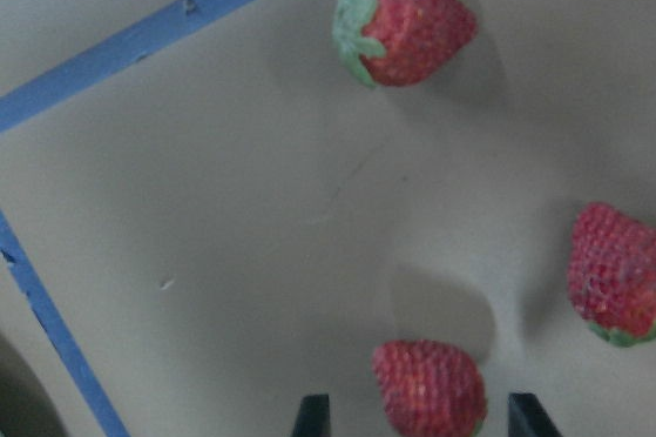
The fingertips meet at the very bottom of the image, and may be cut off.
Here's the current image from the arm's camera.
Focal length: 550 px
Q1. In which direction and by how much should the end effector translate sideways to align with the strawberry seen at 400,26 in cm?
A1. 0.6 left

